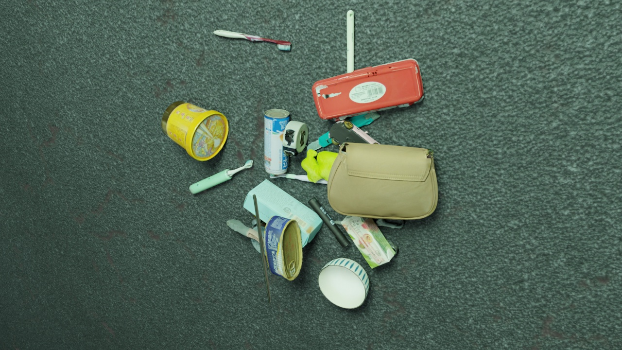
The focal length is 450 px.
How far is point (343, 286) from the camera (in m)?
0.982
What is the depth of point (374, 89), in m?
0.799
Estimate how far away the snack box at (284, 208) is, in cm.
101.9
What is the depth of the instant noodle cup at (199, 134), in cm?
102.5
